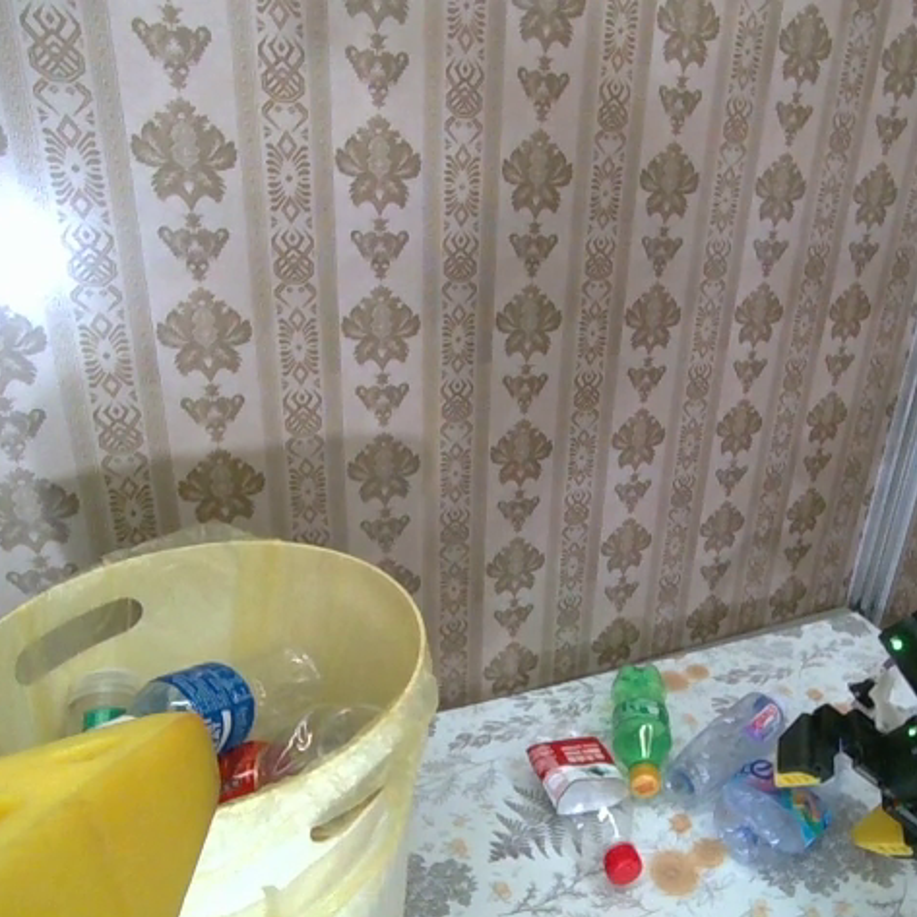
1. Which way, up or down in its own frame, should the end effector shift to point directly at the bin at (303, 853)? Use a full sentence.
In the gripper's frame, pointing straight at the bin at (303, 853) requires the gripper to move down.
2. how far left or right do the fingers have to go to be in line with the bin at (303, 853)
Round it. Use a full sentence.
The off-center distance of the bin from the gripper centerline is 14 cm left.
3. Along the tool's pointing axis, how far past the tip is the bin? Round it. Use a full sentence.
The bin lies ahead of the gripper tips, along the gripper axis, by 19 cm.
